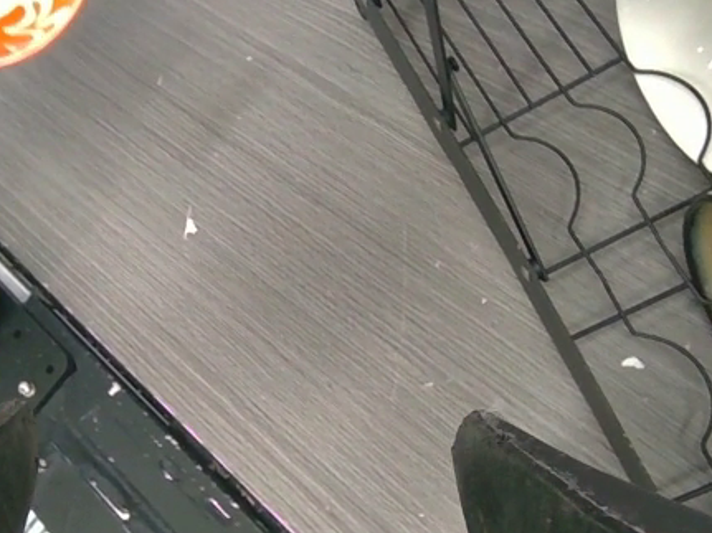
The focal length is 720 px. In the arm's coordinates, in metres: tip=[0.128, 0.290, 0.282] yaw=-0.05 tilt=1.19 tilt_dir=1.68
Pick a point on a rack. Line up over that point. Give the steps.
Rack: at (491, 20)
Where the gripper would land: (423, 503)
Gap right in the image: about 0.063 m
Gap up in the image: about 0.289 m
Image right, in the arm's axes = (cos(yaw), sin(yaw)) = (cos(-0.05), sin(-0.05)) = (0.999, -0.050)
Image up, in the arm's axes = (-sin(yaw), cos(yaw)) = (0.050, 0.999)
Move = gap right * image right + gap up * image up = 0.063 * (0.999, -0.050) + 0.289 * (0.050, 0.999) = (0.077, 0.286) m
New position = tip + move = (0.128, 0.290) + (0.077, 0.286) = (0.205, 0.576) m
Length of the move = sqrt(0.077^2 + 0.286^2) = 0.296 m
Already lined up (within 0.02 m)? 0.296 >= 0.02, so no
